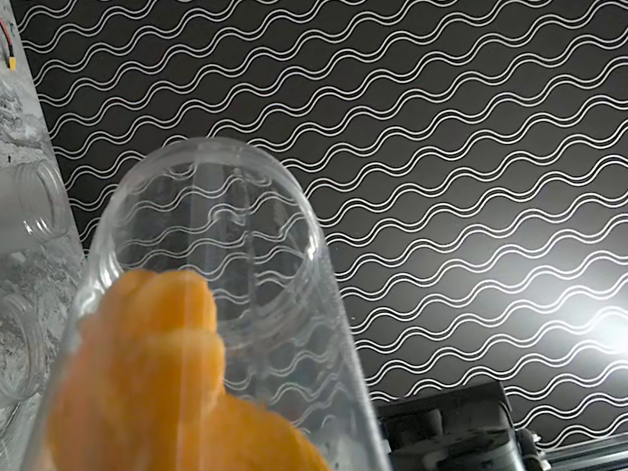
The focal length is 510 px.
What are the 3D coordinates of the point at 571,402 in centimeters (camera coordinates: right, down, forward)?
(37.1, 23.3, 87.7)

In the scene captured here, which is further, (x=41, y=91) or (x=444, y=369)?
(x=444, y=369)

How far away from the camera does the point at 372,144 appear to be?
2.624ft

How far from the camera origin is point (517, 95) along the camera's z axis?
81.1cm

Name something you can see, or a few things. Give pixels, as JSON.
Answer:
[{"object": "clear jar", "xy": [223, 226]}]

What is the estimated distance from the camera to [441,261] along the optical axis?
2.723ft

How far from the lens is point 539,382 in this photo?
0.868 meters

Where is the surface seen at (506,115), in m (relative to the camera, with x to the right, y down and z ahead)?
(0.266, -0.165, 0.813)

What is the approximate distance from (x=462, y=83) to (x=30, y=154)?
0.622 meters

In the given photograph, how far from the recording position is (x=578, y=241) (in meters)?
0.845

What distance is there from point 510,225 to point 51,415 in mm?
815

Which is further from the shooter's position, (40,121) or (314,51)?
(314,51)

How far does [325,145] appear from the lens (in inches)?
31.22

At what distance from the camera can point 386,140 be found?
0.801 metres

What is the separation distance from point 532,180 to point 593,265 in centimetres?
14.7

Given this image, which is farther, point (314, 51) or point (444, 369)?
point (444, 369)

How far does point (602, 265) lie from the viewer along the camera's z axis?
2.797 ft

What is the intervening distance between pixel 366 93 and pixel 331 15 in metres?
0.120
